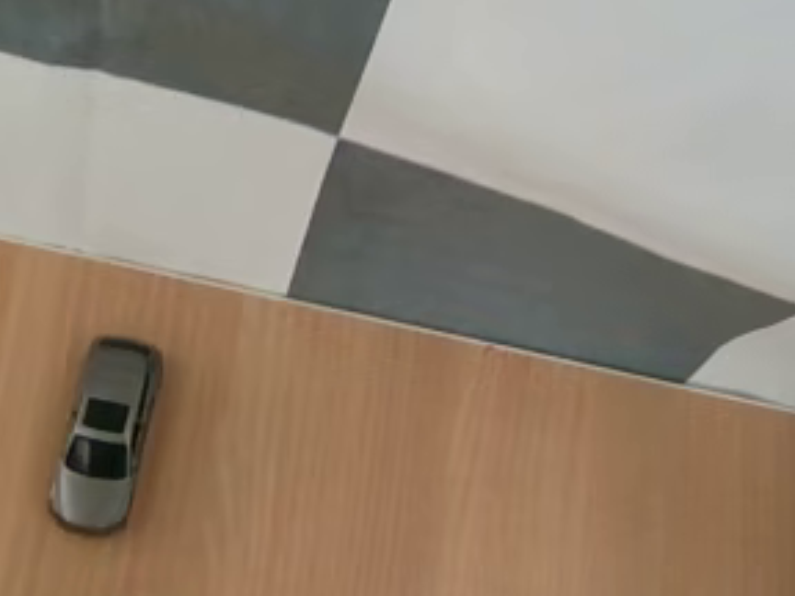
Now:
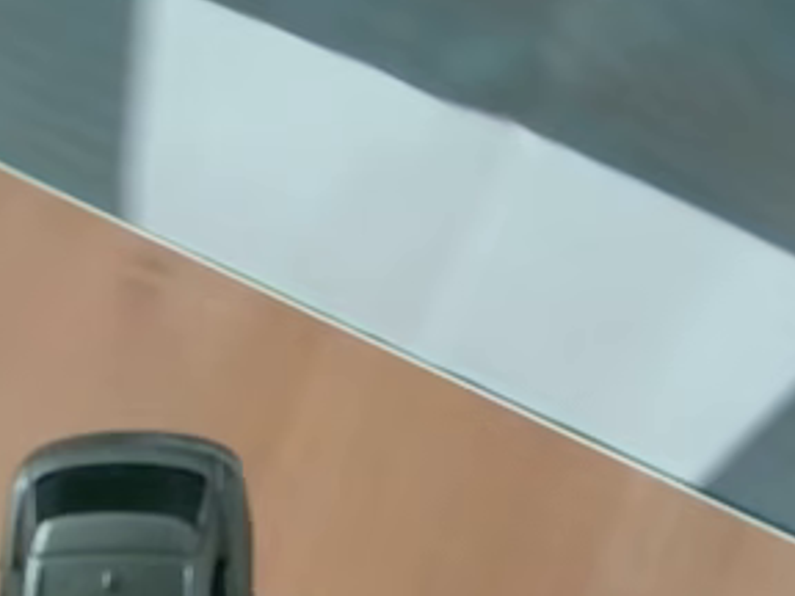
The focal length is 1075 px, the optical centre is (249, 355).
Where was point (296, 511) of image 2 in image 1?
[23, 376]
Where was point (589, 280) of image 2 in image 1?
[173, 165]
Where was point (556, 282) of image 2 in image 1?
[155, 173]
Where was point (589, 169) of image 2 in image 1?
[146, 90]
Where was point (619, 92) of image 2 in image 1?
[144, 36]
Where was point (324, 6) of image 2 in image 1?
out of view
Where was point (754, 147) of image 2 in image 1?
[226, 54]
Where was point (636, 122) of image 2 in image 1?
[160, 53]
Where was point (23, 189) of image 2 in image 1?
out of view
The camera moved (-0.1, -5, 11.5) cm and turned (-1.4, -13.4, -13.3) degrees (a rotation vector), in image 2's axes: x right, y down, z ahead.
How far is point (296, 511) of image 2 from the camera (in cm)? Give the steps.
Same point in image 1: (23, 376)
Lens distortion: small
Corrected for the turn = (23, 376) rotated by (1.4, 13.4, 13.3) degrees = (280, 327)
Shift in y = 327 - 511 = -184 px
Pixels from centre = 327 - 355 = -28 px
Depth = (focal length × move down - pixels from centre × move ahead) / shift = (1075 × (-5) - (-28) × 11.5) / (-184) = (-5375 - (-322)) / (-184) = -5053 / (-184) = 27.5 cm
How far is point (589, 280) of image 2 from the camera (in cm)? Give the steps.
Same point in image 1: (173, 165)
Lens distortion: small
Corrected for the turn = (173, 165) rotated by (1.4, 13.4, 13.3) degrees = (474, 152)
Shift in y = 152 - 280 = -128 px
Pixels from centre = 152 - 355 = -203 px
Depth = (focal length × move down - pixels from centre × move ahead) / shift = (1075 × (-5) - (-203) × 11.5) / (-128) = (-5375 - (-2334.5)) / (-128) = -3040.5 / (-128) = 23.8 cm
